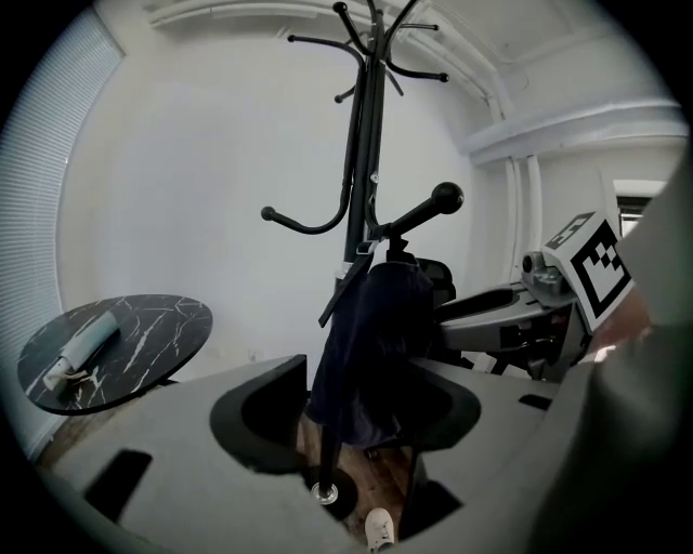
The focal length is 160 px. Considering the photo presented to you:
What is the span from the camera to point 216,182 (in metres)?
0.61

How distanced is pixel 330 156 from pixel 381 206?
394mm

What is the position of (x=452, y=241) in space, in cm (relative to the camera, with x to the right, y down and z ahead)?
(80.4, -25.8, 111.3)

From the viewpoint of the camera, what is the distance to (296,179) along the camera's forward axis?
2.398 ft

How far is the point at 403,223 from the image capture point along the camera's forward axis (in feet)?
0.39

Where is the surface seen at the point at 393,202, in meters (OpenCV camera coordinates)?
(0.277, -0.432, 0.904)

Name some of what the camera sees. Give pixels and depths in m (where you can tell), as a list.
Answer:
- coat stand (361, 162): 0.184 m
- strap (344, 289)
- ball-tipped hook (417, 215): 0.108 m

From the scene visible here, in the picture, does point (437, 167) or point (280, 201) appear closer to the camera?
point (280, 201)

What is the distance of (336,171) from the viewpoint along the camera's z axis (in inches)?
30.84

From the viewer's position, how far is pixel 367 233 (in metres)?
0.20

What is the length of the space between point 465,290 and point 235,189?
178.7 centimetres

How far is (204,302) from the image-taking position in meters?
0.67

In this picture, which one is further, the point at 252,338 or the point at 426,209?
the point at 252,338

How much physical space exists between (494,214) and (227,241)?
218.6cm

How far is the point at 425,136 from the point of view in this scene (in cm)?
90.5

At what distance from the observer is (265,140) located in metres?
0.64

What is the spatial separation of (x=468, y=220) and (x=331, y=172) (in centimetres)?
116.6

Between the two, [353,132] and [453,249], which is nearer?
[353,132]
